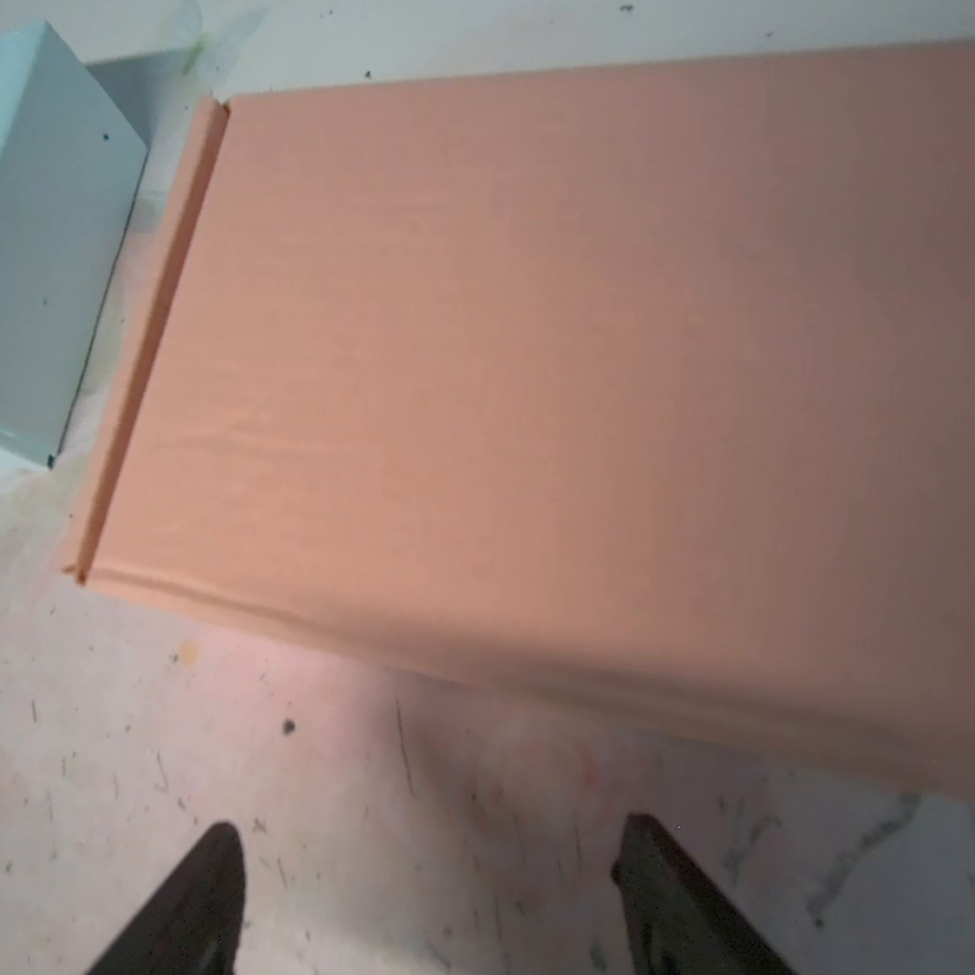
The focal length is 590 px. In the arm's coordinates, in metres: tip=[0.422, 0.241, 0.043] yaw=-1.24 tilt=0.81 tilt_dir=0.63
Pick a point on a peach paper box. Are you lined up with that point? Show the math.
Peach paper box: at (620, 391)
Going straight down, the gripper lands at: (458, 820)
Offset right in the image ≈ 0.037 m
Offset up in the image ≈ 0.064 m
Image right, in the arm's axes = (cos(yaw), sin(yaw)) = (cos(-1.24), sin(-1.24)) = (0.325, -0.946)
Image up, in the arm's axes = (-sin(yaw), cos(yaw)) = (0.946, 0.325)
Move = offset right × image right + offset up × image up = 0.037 × (0.325, -0.946) + 0.064 × (0.946, 0.325) = (0.073, -0.014) m
New position = tip + move = (0.422, 0.241) + (0.073, -0.014) = (0.495, 0.227) m
Length of the move = √(0.073² + (-0.014)²) = 0.074 m
Lined up (within 0.02 m)? 0.074 ≥ 0.02, so no
